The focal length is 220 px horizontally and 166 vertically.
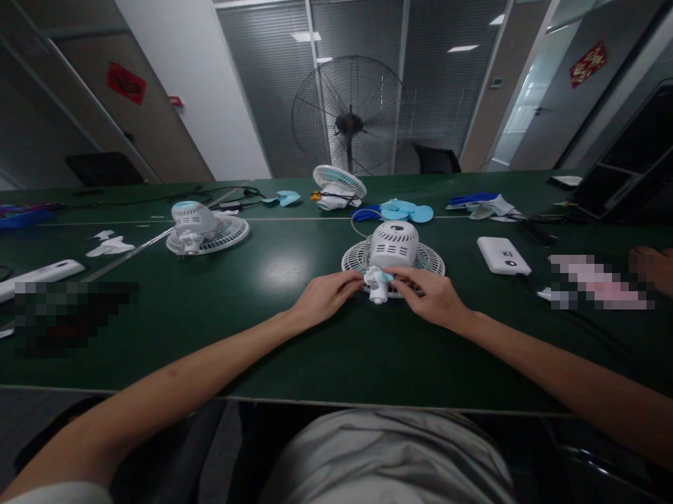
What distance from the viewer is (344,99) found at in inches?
48.17

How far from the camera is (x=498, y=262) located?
456mm

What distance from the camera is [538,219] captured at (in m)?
0.652

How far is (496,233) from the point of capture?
0.604 m

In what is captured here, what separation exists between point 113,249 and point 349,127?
1.501 meters

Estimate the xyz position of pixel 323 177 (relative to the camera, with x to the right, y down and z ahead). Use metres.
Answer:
(-0.045, -0.356, 0.765)

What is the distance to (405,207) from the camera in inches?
27.95

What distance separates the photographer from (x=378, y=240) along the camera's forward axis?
1.280ft

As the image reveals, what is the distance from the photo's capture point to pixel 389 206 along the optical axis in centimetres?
72.4

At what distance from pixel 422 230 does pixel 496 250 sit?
21.2 centimetres

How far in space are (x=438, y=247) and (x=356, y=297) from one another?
11.52 inches

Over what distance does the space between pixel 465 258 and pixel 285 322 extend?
443 millimetres

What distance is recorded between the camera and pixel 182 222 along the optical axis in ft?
1.861

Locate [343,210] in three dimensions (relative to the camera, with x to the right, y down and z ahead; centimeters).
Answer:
(2.7, -20.7, 81.2)

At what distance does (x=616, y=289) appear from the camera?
40.3 cm

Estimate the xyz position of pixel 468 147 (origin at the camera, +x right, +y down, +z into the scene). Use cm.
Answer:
(169.8, -178.0, 261.4)
